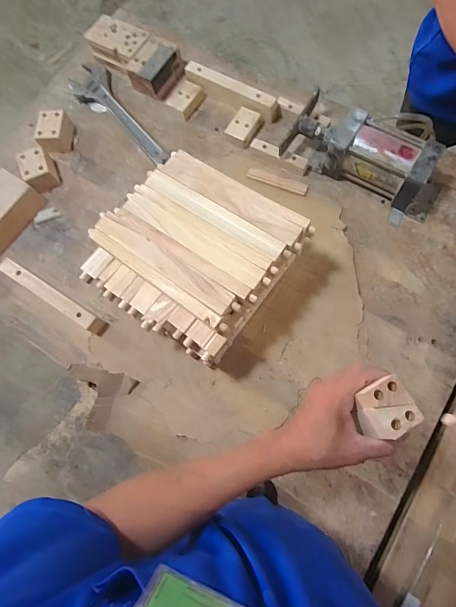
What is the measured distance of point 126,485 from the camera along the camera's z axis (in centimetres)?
40.1

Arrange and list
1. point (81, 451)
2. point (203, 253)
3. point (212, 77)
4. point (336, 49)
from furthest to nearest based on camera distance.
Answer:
1. point (336, 49)
2. point (81, 451)
3. point (212, 77)
4. point (203, 253)

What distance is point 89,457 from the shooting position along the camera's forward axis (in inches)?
56.29

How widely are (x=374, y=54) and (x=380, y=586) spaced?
2.052m

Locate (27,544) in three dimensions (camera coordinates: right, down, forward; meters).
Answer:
(-0.162, 0.194, 0.306)

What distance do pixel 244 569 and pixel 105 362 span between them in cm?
42.9

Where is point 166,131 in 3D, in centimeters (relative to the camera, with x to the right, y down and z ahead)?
(-13.4, -37.8, 79.3)

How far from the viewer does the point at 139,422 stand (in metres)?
0.632

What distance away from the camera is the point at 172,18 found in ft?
6.505

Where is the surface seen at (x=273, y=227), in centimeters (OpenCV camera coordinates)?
(7.0, -11.5, 54.2)

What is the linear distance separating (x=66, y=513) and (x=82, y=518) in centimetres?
1.5

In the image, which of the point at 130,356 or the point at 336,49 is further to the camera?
the point at 336,49

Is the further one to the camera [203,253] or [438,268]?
[438,268]

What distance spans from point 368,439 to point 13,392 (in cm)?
152.5

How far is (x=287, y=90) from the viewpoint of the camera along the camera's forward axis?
815 millimetres

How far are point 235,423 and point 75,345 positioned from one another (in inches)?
12.65

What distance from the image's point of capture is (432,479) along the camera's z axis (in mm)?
588

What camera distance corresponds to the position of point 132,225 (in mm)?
565

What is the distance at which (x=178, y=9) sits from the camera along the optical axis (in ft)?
6.543

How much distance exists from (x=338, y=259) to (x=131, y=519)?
1.686 ft

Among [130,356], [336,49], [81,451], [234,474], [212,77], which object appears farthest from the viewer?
[336,49]

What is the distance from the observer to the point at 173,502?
39.4 centimetres
